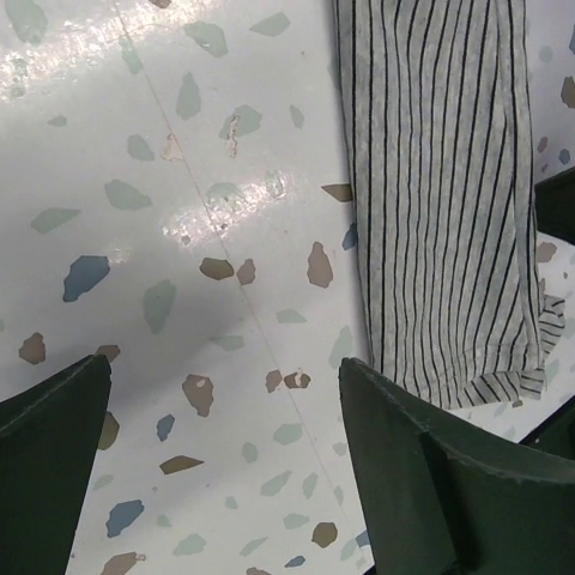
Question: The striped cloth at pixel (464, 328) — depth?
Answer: Estimated at 0.242 meters.

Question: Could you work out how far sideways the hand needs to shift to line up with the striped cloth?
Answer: For the striped cloth: 0.120 meters to the right.

